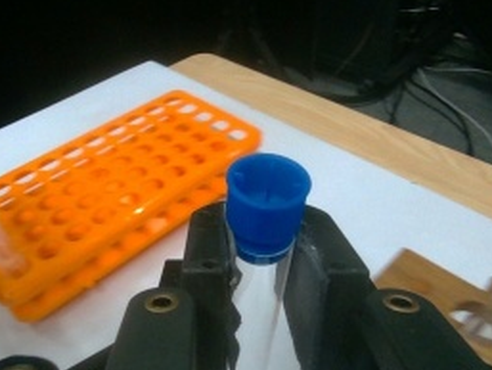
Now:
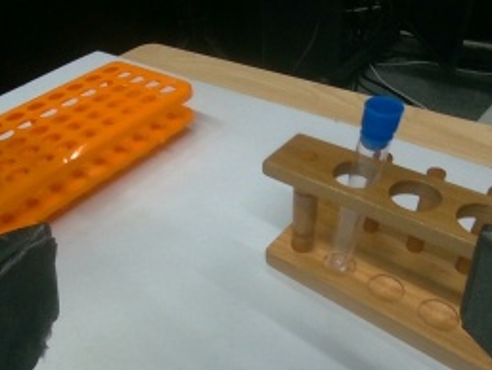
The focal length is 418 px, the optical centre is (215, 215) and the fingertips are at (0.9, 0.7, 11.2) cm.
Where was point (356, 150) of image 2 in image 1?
[488, 293]
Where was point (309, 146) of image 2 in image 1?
[418, 271]
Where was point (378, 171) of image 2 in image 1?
out of view
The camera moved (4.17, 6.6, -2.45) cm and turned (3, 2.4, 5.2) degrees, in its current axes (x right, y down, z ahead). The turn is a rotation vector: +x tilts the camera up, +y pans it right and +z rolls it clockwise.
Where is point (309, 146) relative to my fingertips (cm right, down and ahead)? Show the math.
Match in image 1: (418, 271)
Lens distortion: small
With the camera's turn undone = (418, 271) rotated by (-3, -2.4, -5.2) degrees = (403, 274)
Disparity in y = 274 − 146 = 128 px
Pixels from centre = 274 − 215 = 59 px
Depth = (focal length × move down − pixels from centre × move ahead) ÷ disparity = (418 × 6.6 − 59 × (-2.45)) ÷ 128 = (2758.8 − (-144.55)) ÷ 128 = 2903.35 ÷ 128 = 22.7 cm
Right of the camera = (x − centre x) × depth ÷ focal length = (309 − 215) × 22.7 ÷ 418 = 5.1 cm
Down from the camera = (y − centre y) × depth ÷ focal length = (146 − 215) × 22.7 ÷ 418 = -3.7 cm
Offset = (right, down, depth) − fingertips = (5.1, -3.7, 22.7) − (0.9, 0.7, 11.2) = (4.2, -4.4, 11.5) cm
Between the fingers? no
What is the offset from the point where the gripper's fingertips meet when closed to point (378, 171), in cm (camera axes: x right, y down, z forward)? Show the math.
Match in image 1: out of view, so can't triangulate
Depth ≈ 19.3 cm
Right of the camera = (x − centre x) × depth ÷ focal length = (378 − 215) × 19.3 ÷ 418 = 7.5 cm
Down from the camera = (y − centre y) × depth ÷ focal length = (171 − 215) × 19.3 ÷ 418 = -2.0 cm
Offset = (right, down, depth) − fingertips = (7.5, -2.0, 19.3) − (0.9, 0.7, 11.2) = (6.6, -2.7, 8.1) cm
Between the fingers? no
